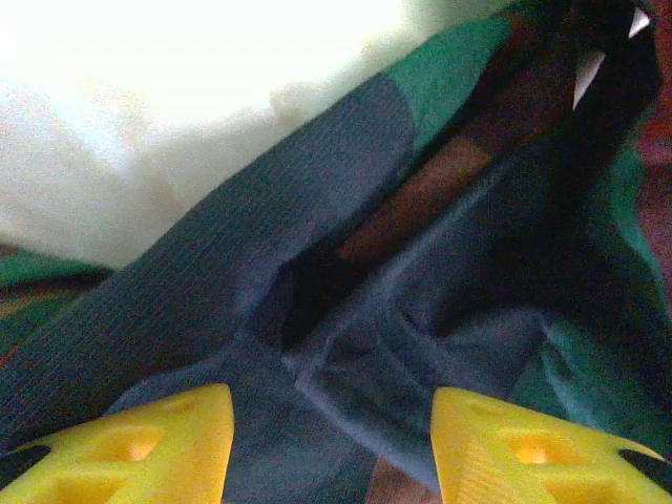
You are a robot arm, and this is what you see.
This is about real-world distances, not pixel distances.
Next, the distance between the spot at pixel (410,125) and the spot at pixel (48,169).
about 8.0 cm
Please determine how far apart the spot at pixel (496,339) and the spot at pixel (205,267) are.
about 9.0 cm
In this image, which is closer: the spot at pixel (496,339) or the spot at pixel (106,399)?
the spot at pixel (106,399)
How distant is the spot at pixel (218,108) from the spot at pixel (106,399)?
about 6.9 cm
